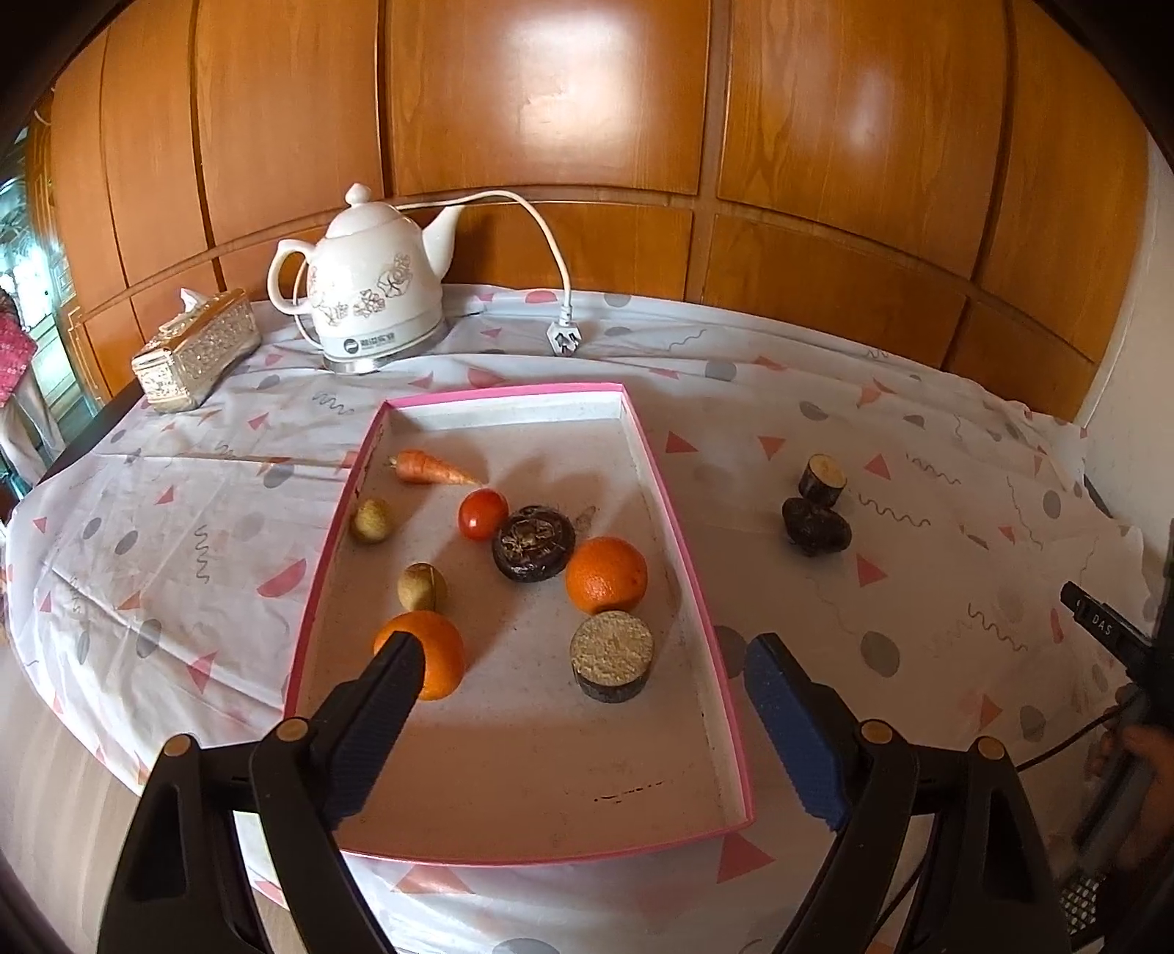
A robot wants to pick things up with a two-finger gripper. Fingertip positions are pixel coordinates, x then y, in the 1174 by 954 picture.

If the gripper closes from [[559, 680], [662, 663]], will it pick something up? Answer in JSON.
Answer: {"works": true}

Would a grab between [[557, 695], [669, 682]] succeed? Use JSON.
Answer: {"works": true}

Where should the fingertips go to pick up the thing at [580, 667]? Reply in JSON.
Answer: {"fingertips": [[547, 657], [672, 673]]}

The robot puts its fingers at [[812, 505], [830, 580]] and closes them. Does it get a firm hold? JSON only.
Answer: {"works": true}

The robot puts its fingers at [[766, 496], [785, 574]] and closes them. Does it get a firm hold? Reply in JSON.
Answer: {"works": false, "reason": "slips"}

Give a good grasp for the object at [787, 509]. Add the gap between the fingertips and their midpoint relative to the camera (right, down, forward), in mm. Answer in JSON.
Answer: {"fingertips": [[793, 492], [817, 589]], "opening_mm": 84, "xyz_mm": [142, 16, 264]}

